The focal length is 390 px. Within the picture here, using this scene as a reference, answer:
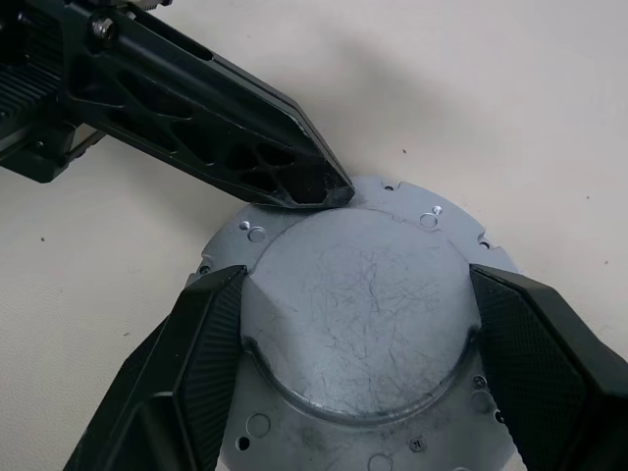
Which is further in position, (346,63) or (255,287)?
(346,63)

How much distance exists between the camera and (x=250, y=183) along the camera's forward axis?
0.102 meters

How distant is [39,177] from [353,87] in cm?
13.7

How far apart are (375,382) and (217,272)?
0.143 feet

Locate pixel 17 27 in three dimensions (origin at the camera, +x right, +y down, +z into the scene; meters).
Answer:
(-0.062, -0.044, 0.082)

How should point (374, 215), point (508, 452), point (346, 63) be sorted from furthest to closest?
point (346, 63) → point (374, 215) → point (508, 452)

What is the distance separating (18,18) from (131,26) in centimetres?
2.4

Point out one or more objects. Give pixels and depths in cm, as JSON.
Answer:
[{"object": "round silvery metal motor housing", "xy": [363, 293], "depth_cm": 9.3}]

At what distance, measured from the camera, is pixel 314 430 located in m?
0.081

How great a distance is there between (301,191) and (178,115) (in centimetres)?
3.6

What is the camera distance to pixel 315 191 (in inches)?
4.12

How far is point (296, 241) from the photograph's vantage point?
0.101m

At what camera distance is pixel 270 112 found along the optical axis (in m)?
0.090

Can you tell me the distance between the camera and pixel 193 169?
0.098m

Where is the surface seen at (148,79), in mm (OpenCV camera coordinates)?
(-35, -34, 84)

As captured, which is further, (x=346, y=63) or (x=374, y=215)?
(x=346, y=63)

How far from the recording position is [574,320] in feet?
0.218

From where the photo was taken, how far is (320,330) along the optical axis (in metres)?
0.089
